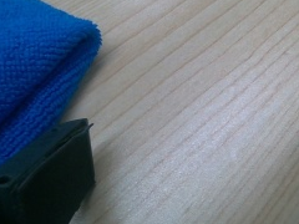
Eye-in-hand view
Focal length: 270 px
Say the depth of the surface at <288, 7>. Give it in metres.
Roughly 0.126 metres.
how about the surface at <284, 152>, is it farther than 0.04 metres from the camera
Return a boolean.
true
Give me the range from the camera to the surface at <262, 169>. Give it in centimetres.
The surface at <262, 169> sits about 9.4 centimetres away.
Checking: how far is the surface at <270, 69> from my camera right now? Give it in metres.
Approximately 0.112 metres.
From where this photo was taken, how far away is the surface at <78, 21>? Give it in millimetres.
About 115 millimetres.
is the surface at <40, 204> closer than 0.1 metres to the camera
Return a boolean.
true
